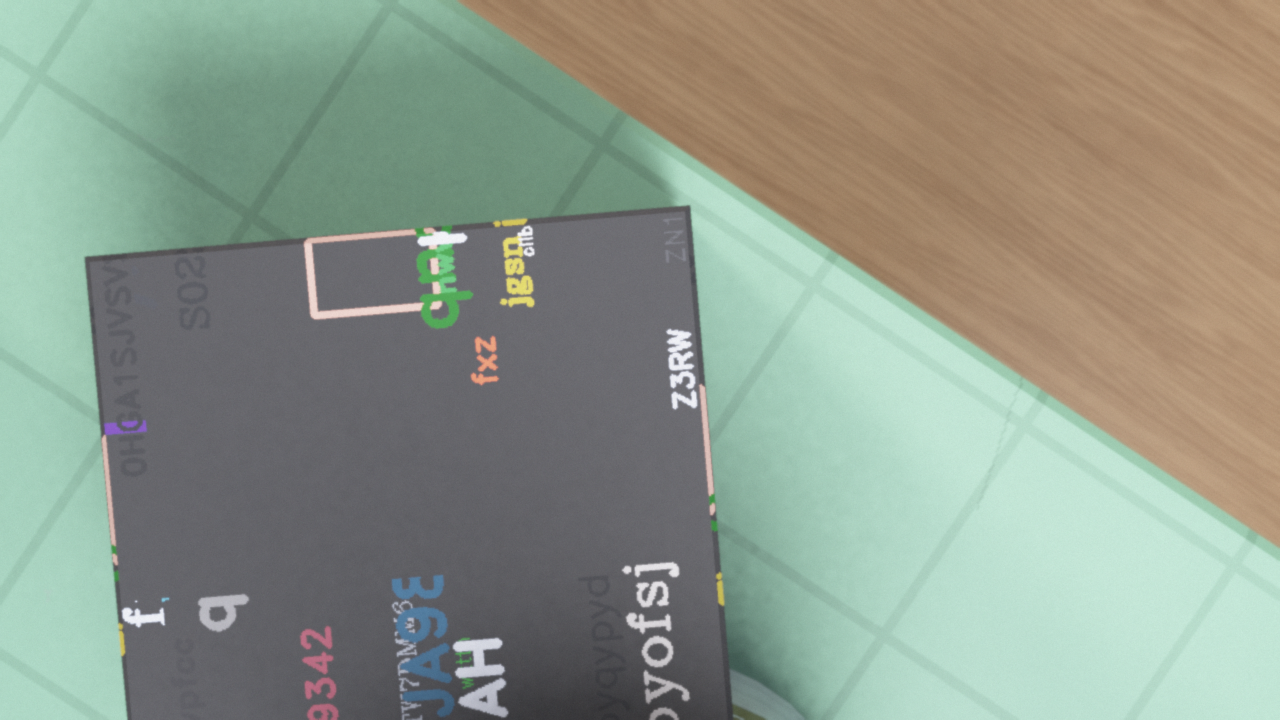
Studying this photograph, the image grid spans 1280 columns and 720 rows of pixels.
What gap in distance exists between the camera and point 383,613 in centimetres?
37.2

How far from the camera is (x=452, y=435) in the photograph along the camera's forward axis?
1.218 feet

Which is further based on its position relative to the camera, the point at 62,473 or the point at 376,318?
the point at 62,473

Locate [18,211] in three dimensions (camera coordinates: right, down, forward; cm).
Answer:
(-10.7, -2.6, 48.8)

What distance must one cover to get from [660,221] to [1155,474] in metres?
0.153

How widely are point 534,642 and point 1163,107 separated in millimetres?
1085

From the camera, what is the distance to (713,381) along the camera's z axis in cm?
48.9

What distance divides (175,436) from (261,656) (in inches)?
1.22

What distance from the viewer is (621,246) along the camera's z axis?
37.0cm

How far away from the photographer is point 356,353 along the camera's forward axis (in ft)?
1.217

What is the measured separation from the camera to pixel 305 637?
0.372 m

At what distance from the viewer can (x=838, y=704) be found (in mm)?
491

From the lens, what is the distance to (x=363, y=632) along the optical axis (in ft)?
1.222

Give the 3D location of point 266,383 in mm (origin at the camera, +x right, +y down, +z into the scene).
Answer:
(-49, 3, 371)

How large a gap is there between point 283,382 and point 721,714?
0.237ft

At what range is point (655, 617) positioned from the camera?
1.221ft

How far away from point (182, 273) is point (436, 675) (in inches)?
2.46

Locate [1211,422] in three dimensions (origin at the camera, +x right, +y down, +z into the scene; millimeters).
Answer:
(286, 31, 1415)

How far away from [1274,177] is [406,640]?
1102 millimetres

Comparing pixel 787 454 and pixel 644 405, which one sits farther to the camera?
pixel 787 454

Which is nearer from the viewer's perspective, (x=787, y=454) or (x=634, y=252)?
(x=634, y=252)
